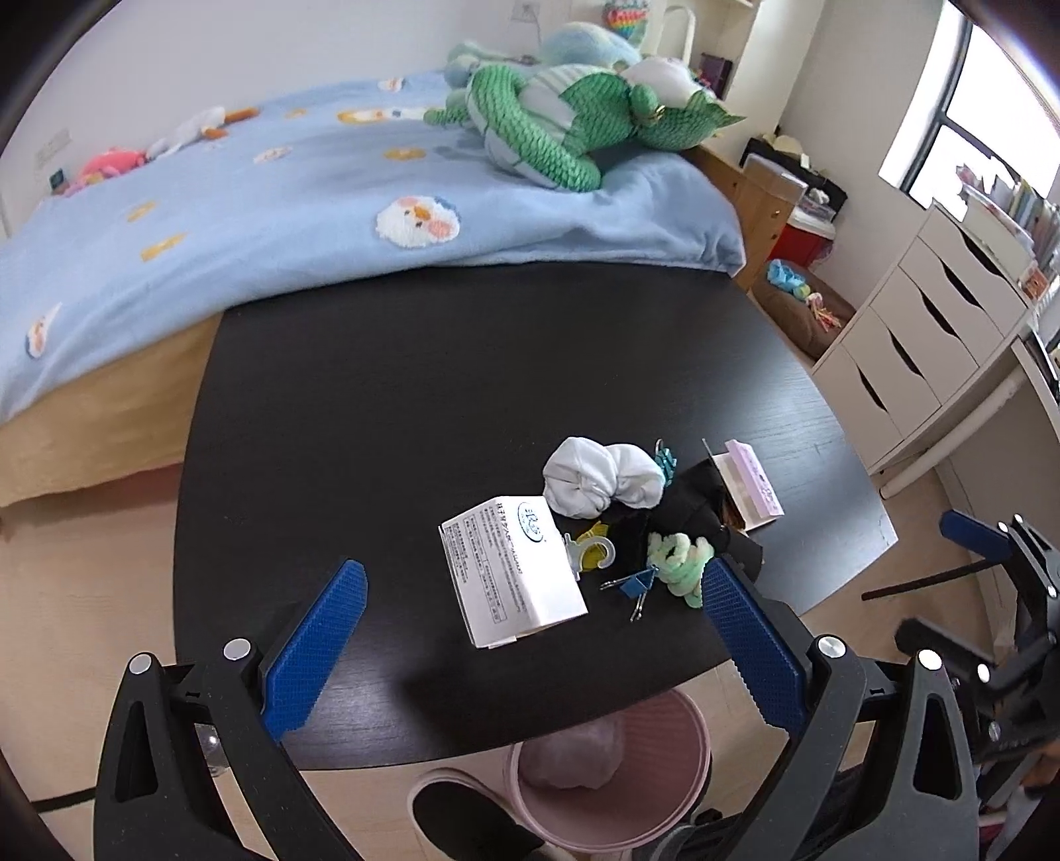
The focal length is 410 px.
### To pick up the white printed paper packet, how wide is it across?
~5.7 cm

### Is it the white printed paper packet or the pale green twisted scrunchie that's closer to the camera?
The white printed paper packet

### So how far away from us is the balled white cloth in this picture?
~22.7 cm

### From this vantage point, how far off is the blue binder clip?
~21.0 cm

